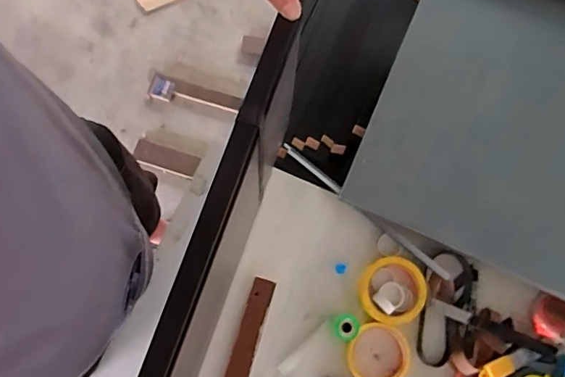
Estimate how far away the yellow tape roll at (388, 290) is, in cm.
73.5
